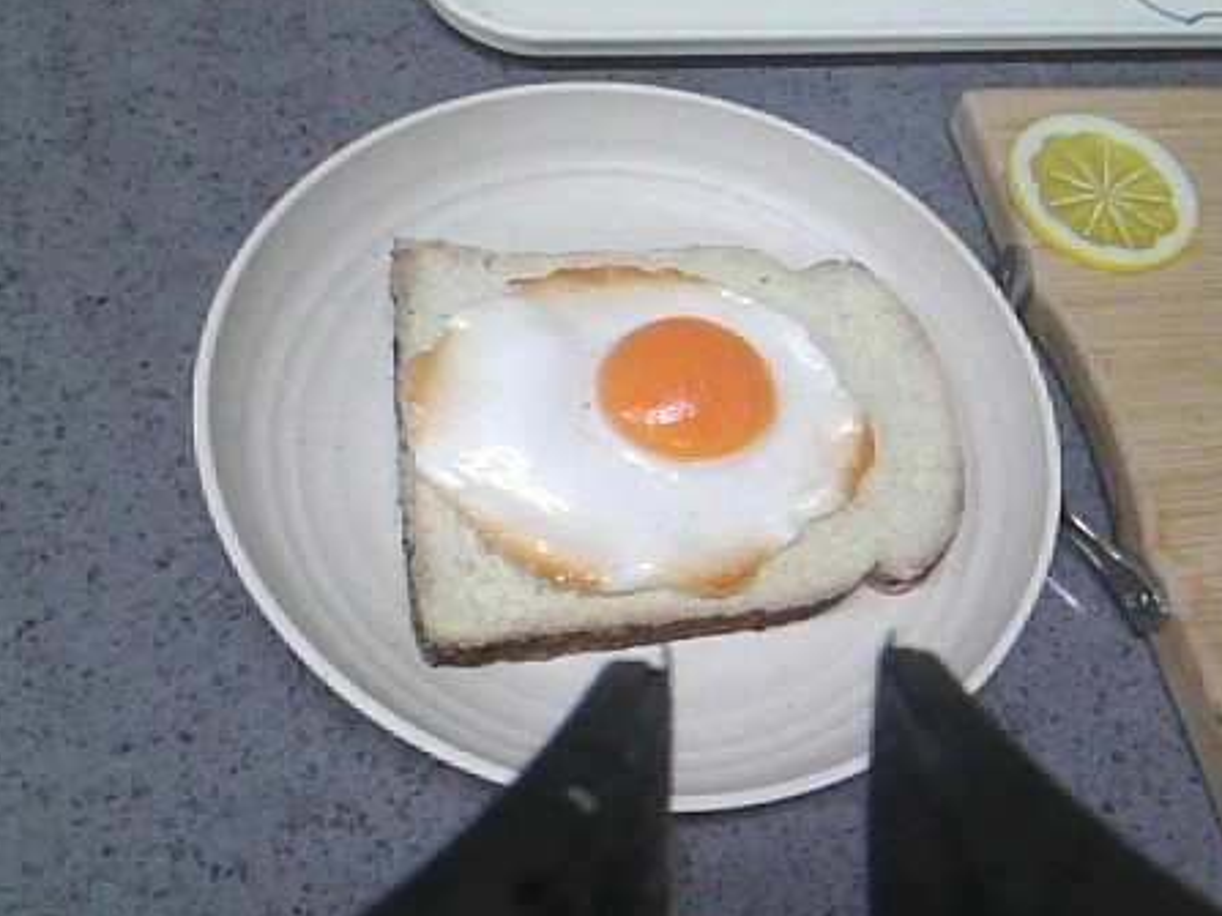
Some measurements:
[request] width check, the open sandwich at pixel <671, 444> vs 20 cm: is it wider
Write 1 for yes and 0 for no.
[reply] 0
